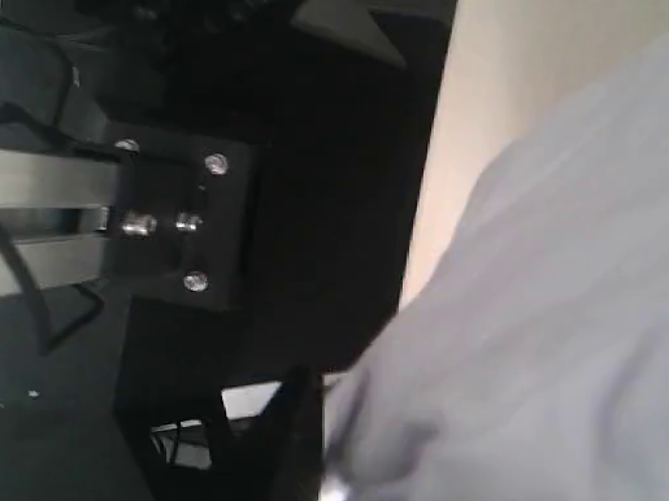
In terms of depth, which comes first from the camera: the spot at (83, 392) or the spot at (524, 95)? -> The spot at (524, 95).
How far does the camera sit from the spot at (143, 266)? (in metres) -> 0.267 m.
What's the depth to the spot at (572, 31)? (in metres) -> 0.267 m.
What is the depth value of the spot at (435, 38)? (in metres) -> 0.281 m.
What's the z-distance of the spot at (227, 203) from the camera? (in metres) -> 0.291 m.
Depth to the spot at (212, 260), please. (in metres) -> 0.295 m.
